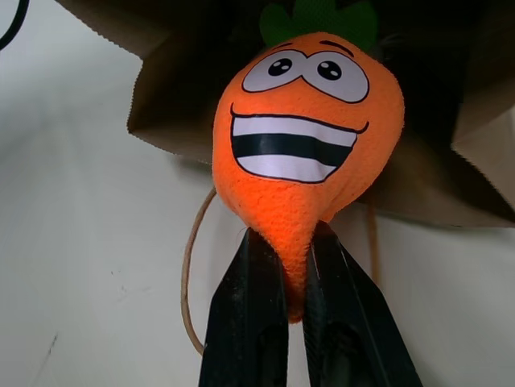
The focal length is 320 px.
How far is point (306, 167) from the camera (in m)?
0.085
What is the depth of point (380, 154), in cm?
9.8
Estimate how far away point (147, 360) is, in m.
0.150
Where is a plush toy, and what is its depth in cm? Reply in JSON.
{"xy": [310, 117], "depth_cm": 9.0}
